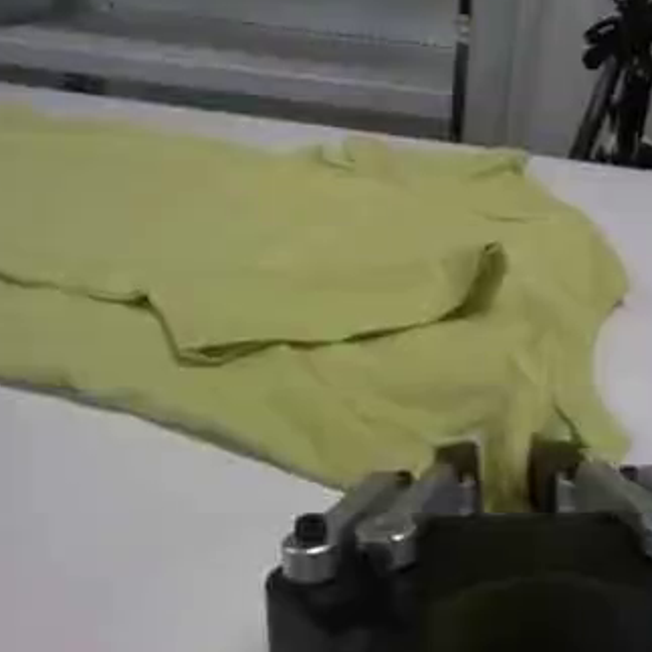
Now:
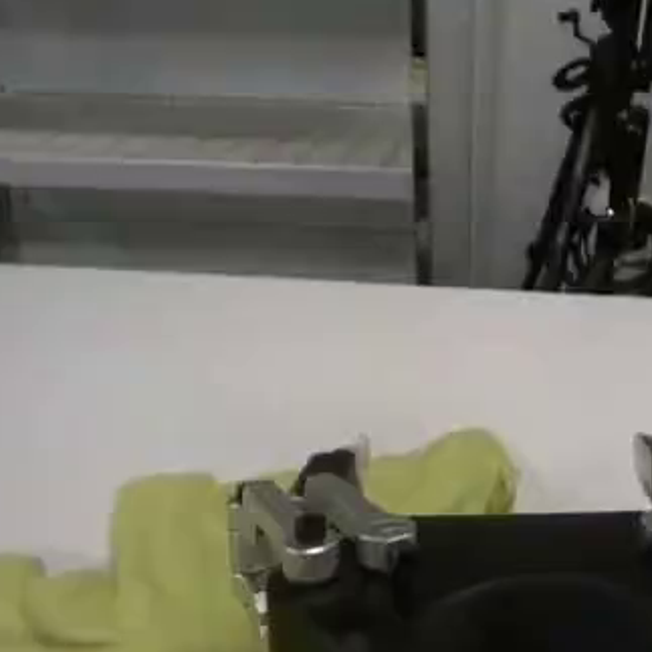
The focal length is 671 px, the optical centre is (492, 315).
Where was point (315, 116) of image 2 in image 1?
[376, 49]
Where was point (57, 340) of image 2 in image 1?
[191, 141]
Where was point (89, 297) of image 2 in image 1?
[209, 124]
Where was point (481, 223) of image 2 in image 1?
hidden
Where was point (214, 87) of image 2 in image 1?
[291, 19]
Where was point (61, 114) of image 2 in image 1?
[161, 28]
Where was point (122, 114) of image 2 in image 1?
[211, 33]
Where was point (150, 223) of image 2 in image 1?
hidden
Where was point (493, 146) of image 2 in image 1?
[530, 95]
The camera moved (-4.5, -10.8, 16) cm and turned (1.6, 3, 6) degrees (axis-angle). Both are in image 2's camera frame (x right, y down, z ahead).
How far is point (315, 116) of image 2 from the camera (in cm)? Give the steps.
In image 1: (376, 49)
Lens distortion: small
Corrected for the turn = (376, 49) rotated by (-1.6, -3, -6) degrees = (315, 83)
Disparity in y = 83 − 116 = -33 px
Pixels from centre = 83 − 315 = -232 px
Depth = (focal length × move down − pixels from centre × move ahead) / disparity = (671 × (-10.8) − (-232) × 16) / (-33) = (-7246.8 − (-3712)) / (-33) = -3534.8 / (-33) = 107.1 cm
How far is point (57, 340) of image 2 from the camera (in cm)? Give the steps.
In image 1: (191, 141)
Lens distortion: small
Corrected for the turn = (191, 141) rotated by (-1.6, -3, -6) degrees = (134, 191)
Disparity in y = 191 − 340 = -149 px
Pixels from centre = 191 − 315 = -124 px
Depth = (focal length × move down − pixels from centre × move ahead) / disparity = (671 × (-10.8) − (-124) × 16) / (-149) = (-7246.8 − (-1984)) / (-149) = -5262.8 / (-149) = 35.3 cm
